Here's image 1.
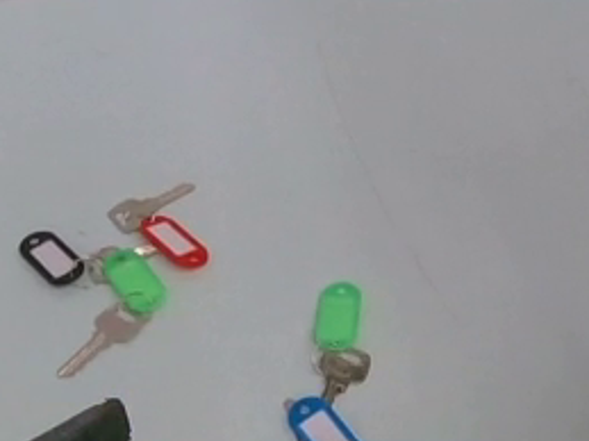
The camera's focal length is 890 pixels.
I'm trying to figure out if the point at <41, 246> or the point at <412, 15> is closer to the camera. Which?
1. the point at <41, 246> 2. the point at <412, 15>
1. the point at <41, 246>
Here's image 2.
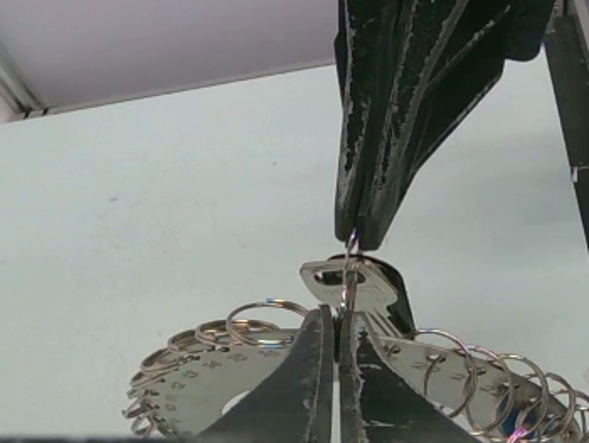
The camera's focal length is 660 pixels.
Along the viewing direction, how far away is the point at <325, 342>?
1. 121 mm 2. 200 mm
1. 121 mm
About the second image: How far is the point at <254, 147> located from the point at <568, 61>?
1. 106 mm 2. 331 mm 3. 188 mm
2. 331 mm
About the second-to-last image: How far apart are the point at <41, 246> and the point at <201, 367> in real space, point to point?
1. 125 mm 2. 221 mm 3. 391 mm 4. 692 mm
1. 125 mm
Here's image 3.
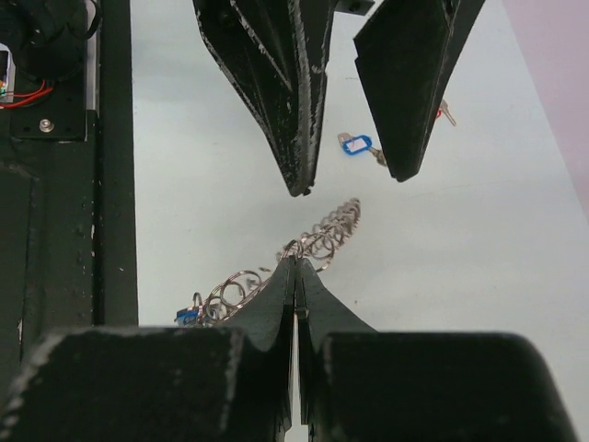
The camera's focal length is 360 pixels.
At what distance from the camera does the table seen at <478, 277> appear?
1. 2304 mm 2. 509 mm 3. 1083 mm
2. 509 mm
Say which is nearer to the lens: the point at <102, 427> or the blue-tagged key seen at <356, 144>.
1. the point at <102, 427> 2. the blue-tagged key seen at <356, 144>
1. the point at <102, 427>
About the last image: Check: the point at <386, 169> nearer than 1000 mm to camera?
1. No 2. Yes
2. Yes
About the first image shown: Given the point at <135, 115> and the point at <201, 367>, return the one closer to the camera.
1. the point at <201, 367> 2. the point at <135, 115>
1. the point at <201, 367>
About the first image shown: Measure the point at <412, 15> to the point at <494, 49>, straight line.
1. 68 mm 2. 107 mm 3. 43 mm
1. 68 mm
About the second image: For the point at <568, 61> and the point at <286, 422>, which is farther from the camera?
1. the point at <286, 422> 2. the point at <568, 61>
2. the point at <568, 61>
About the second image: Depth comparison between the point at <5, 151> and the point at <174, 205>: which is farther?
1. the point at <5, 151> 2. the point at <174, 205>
1. the point at <5, 151>
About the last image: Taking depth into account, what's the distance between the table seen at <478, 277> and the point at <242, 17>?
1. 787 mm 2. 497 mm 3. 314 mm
2. 497 mm
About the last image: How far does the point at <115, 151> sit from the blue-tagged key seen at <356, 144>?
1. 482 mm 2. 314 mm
2. 314 mm
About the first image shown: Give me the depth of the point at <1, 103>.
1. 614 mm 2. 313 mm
1. 614 mm
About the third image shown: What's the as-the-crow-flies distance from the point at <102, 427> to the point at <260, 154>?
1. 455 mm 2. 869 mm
1. 455 mm
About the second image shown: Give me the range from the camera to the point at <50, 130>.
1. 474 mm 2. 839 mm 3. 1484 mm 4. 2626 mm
2. 839 mm
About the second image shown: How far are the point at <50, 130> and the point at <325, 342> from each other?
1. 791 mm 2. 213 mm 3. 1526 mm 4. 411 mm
1. 791 mm
